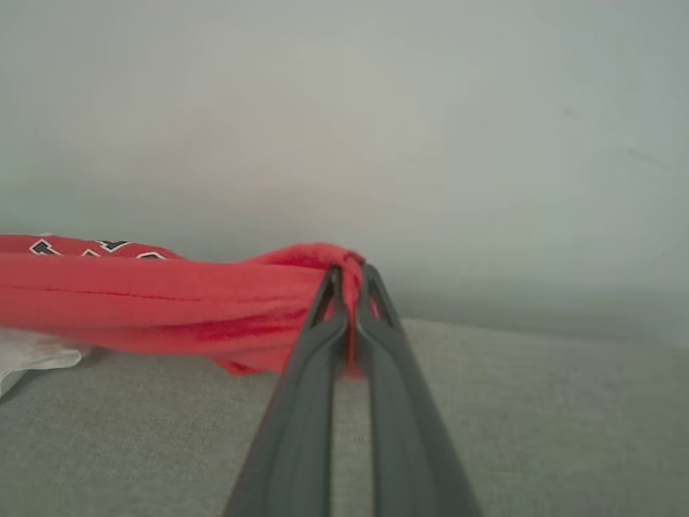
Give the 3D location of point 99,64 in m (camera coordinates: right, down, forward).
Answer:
(-0.189, -0.149, 0.262)

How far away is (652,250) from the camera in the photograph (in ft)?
1.002

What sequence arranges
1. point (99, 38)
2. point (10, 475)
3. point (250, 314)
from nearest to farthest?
point (250, 314) → point (10, 475) → point (99, 38)

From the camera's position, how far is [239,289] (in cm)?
14.0

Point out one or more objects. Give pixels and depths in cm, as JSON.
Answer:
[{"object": "garment", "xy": [71, 288], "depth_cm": 15.2}]

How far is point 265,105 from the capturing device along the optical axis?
26.6 cm

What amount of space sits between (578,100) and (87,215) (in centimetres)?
48.5

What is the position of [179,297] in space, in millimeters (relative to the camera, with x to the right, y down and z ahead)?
(-67, 16, 142)

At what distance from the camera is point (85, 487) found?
179mm

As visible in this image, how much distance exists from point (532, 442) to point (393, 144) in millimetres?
219

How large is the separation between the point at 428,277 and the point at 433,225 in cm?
7.4

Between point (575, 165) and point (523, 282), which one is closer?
point (575, 165)

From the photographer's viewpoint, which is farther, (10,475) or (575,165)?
(575,165)

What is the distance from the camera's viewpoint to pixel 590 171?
262mm

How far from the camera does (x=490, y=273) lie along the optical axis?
0.362m

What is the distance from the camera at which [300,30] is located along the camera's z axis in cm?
22.5

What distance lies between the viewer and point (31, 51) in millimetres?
261

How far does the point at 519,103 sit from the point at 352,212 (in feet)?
0.529
